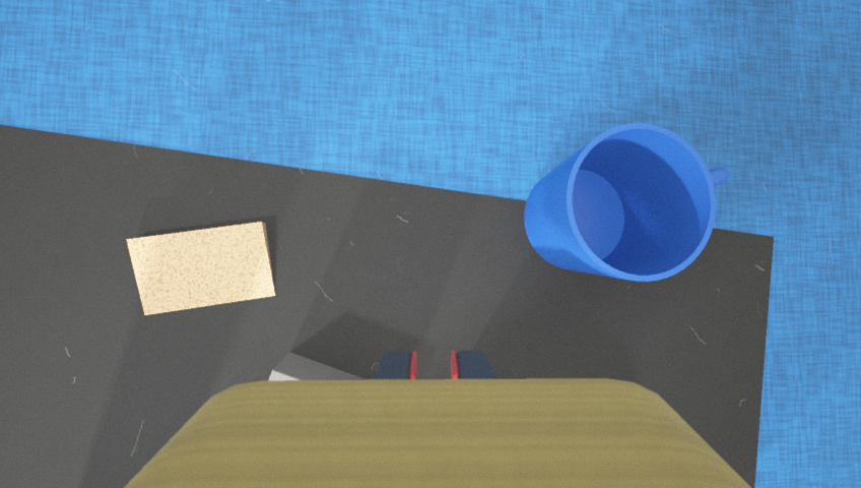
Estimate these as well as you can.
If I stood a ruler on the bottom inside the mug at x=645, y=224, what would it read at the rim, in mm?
82 millimetres.
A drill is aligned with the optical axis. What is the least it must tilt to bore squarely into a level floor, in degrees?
8 deg.
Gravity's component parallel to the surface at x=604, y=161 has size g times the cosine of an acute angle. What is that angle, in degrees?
4 deg.
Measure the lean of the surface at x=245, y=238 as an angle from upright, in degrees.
77 deg.
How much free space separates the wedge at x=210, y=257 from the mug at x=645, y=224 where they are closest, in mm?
179 millimetres.
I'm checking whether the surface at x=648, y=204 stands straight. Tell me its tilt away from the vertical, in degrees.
4 deg.
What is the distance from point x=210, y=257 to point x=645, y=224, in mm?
290 millimetres.
